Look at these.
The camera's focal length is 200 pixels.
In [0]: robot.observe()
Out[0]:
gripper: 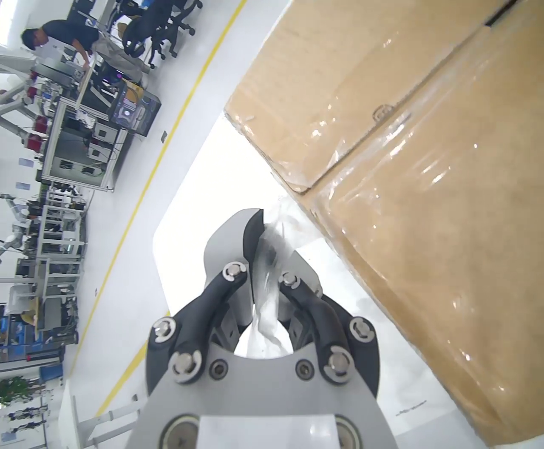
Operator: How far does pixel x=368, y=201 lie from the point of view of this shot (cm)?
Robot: ~9.2cm
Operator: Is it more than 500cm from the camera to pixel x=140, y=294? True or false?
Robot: False
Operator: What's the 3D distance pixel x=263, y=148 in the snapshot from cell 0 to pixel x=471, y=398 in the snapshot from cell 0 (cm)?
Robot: ~15.5cm
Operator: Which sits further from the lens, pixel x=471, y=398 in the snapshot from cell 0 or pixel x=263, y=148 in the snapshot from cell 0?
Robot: Pixel x=263, y=148 in the snapshot from cell 0
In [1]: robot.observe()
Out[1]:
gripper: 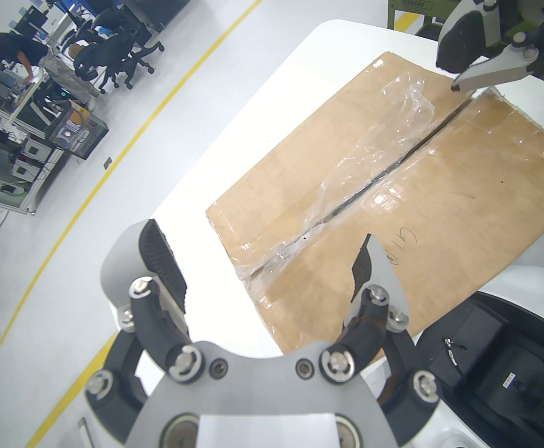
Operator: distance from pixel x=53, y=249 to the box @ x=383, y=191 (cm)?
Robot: ~304.4cm
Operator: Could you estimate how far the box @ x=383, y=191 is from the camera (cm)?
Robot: ~19.7cm
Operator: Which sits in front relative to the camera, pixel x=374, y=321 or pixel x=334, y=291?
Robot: Pixel x=374, y=321
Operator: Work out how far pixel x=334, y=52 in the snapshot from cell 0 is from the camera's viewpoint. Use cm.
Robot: ~11.4cm
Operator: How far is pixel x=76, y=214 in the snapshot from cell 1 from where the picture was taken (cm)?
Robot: ~202.6cm
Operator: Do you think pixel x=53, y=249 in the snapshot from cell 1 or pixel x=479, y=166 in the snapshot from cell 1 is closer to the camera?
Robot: Pixel x=479, y=166 in the snapshot from cell 1
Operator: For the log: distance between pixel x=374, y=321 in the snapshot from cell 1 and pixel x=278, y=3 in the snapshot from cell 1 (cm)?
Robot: ~272.0cm
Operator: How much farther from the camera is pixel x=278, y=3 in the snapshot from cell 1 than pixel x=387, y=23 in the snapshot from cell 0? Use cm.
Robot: 166.8cm
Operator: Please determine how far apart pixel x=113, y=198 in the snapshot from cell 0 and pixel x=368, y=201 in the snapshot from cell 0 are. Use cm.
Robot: ~389.4cm
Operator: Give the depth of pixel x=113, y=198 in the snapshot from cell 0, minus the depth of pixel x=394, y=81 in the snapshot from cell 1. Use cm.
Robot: 287.8cm
